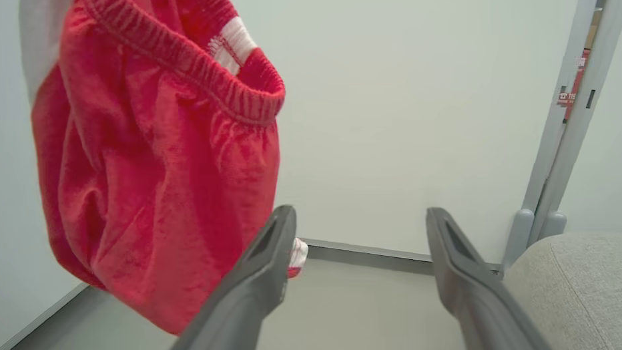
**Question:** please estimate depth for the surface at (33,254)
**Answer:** 658 millimeters

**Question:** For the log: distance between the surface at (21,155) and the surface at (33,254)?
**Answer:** 190 millimeters

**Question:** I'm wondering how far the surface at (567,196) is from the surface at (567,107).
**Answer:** 195 millimeters

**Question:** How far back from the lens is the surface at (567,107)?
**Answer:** 593 millimeters

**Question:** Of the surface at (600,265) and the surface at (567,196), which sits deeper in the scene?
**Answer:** the surface at (567,196)

